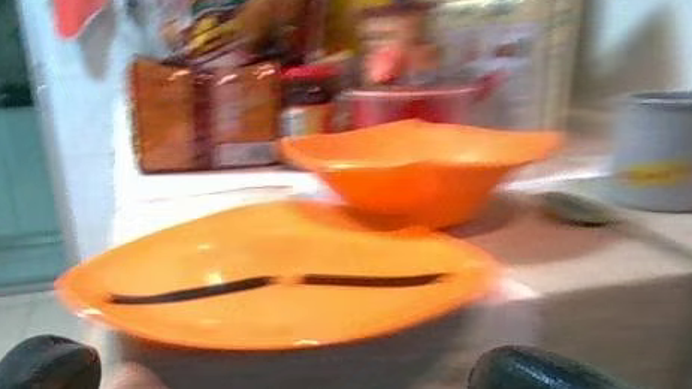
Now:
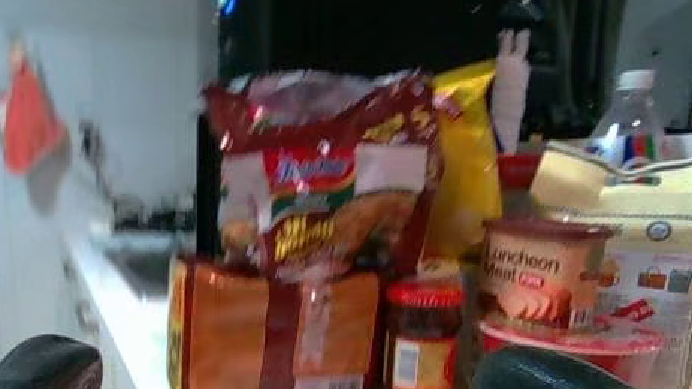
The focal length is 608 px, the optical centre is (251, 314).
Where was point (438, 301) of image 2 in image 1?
[314, 74]
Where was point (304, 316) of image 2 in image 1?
[221, 94]
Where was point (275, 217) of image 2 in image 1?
[194, 17]
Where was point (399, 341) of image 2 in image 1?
[290, 108]
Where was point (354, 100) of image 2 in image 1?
out of view
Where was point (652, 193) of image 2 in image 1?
out of view
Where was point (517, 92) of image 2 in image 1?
out of view
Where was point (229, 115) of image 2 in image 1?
out of view
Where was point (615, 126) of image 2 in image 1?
out of view
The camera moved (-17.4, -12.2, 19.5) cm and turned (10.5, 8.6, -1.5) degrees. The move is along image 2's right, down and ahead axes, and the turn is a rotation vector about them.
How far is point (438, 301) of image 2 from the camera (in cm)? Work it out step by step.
Same point in image 1: (314, 74)
Lens distortion: small
Corrected for the turn = (314, 74) rotated by (-10.5, -8.6, 1.5) degrees = (226, 197)
Shift in x = 226 - 438 = -212 px
Pixels from centre = 226 - 251 = -25 px
Depth = (focal length * move right - pixels from centre * move ahead) / shift = (608 * (-17.4) - (-25) * 19.5) / (-212) = (-10579.2 - (-487.5)) / (-212) = -10091.7 / (-212) = 47.6 cm
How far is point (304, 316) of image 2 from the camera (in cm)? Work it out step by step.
Same point in image 1: (221, 94)
Lens distortion: small
Corrected for the turn = (221, 94) rotated by (-10.5, -8.6, 1.5) degrees = (136, 209)
Shift in x = 136 - 304 = -168 px
Pixels from centre = 136 - 251 = -115 px
Depth = (focal length * move right - pixels from centre * move ahead) / shift = (608 * (-17.4) - (-115) * 19.5) / (-168) = (-10579.2 - (-2242.5)) / (-168) = -8336.7 / (-168) = 49.6 cm
